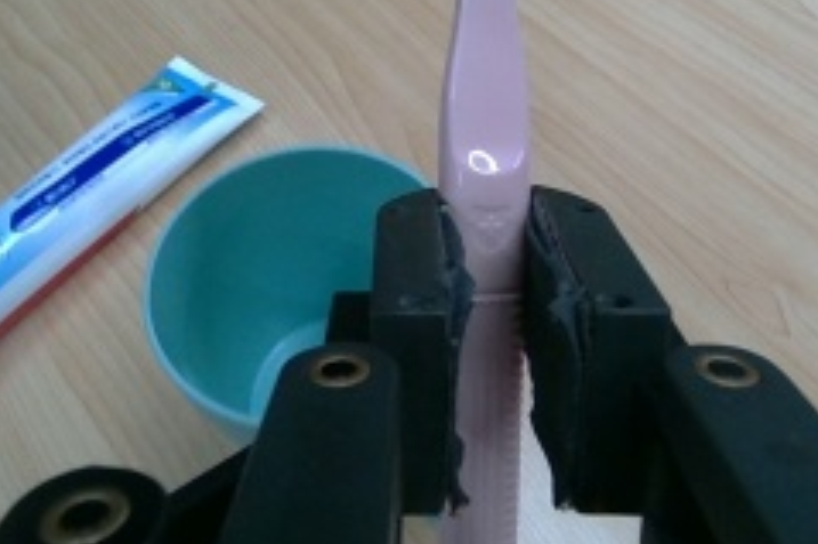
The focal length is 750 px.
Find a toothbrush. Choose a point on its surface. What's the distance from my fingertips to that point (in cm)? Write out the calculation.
Where the fingertips would meet: pixel (478, 251), depth ≈ 11.2 cm
Toothbrush: pixel (484, 104), depth ≈ 10.5 cm
Ahead = object depth − fingertip depth = 10.5 − 11.2 = -0.7 cm
Right of the fingertips ≈ 0.0 cm
Down from the fingertips ≈ -2.1 cm
Straight-line distance = √(ahead² + right² + down²) = √((-0.7)² + 0.0² + (-2.1)²) = 2.2 cm
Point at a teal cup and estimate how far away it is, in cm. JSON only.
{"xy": [268, 244], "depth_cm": 24.9}
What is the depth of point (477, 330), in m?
0.10
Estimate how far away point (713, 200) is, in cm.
33.1
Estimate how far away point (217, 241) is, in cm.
23.0
